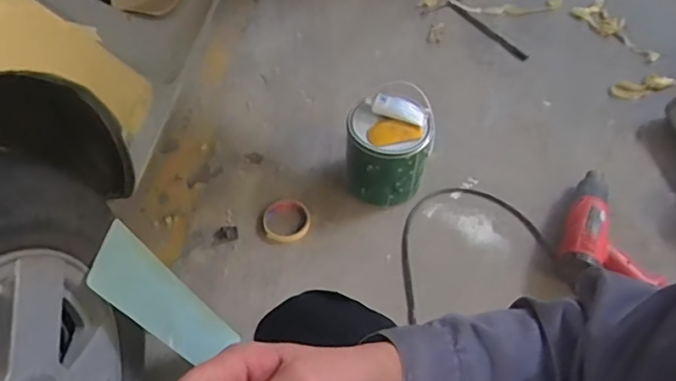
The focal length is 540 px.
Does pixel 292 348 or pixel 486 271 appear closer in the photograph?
pixel 292 348

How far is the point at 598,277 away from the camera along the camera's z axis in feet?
1.421

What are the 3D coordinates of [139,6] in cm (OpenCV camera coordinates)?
(-32.2, -29.9, 88.0)

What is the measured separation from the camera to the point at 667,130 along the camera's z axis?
3.956ft

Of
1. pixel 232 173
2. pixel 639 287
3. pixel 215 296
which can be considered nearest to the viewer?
pixel 639 287

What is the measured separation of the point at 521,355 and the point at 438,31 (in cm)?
118.5

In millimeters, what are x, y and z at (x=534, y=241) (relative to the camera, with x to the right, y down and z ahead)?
(386, 101, 1061)

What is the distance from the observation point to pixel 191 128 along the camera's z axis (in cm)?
121.9

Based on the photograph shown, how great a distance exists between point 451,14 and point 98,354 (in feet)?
4.205

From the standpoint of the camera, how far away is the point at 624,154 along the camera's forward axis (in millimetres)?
1233

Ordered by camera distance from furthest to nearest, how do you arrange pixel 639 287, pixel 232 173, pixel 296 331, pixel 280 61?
pixel 280 61
pixel 232 173
pixel 296 331
pixel 639 287

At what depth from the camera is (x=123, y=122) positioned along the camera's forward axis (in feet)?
2.131

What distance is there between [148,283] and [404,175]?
52.2 cm

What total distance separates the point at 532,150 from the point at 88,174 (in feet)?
3.288

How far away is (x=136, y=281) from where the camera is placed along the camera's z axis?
2.244 feet

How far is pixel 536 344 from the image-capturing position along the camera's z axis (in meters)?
0.398

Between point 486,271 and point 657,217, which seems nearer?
point 486,271

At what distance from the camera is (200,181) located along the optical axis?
1131mm

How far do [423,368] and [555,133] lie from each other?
3.445 feet

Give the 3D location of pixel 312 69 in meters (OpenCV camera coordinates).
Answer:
(-0.073, -0.340, 1.521)

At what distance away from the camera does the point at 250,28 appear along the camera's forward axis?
1467 millimetres

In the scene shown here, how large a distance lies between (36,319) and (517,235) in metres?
0.848

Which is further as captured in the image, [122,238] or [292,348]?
[122,238]
